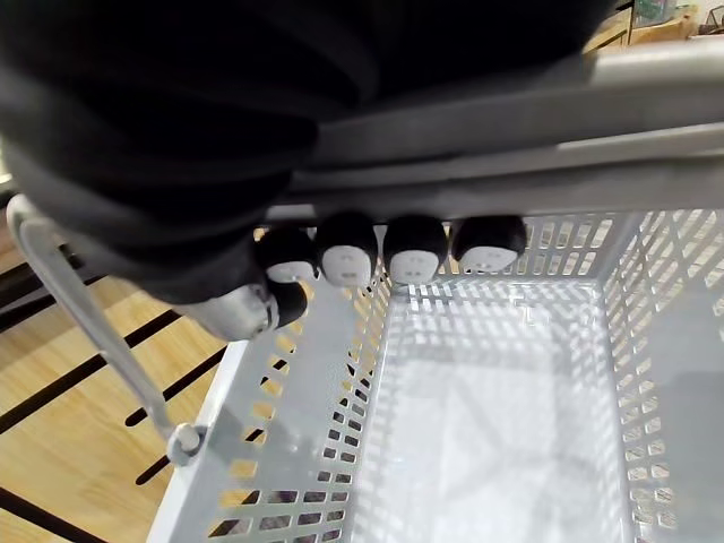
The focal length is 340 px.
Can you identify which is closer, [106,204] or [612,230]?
[106,204]

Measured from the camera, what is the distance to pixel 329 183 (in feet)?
0.264

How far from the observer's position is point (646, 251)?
256 millimetres

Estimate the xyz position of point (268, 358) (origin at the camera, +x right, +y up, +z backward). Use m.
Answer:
(-0.047, -0.041, -0.189)

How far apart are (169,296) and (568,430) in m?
0.332

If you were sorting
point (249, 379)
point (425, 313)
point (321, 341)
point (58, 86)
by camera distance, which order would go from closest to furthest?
1. point (58, 86)
2. point (249, 379)
3. point (321, 341)
4. point (425, 313)

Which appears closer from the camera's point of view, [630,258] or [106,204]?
[106,204]

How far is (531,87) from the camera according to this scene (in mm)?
57

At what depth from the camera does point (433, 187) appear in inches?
3.02

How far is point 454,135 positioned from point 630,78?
1.09 inches

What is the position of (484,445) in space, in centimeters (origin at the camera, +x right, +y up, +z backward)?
(11.6, -14.2, -30.1)

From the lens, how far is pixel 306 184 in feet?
0.268

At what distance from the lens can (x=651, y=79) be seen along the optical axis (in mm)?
53

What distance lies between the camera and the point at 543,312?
34.1 cm

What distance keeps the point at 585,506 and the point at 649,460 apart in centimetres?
6.3

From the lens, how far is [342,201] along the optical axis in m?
0.084

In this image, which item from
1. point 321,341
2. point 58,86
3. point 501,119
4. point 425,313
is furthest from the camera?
point 425,313

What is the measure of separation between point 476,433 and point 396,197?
0.959ft

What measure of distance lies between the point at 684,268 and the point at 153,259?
28.3 centimetres

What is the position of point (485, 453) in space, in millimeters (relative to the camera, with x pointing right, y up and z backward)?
(116, -147, -298)

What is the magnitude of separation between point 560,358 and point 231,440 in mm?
296

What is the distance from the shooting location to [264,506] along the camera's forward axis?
0.614 feet

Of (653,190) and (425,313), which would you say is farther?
(425,313)
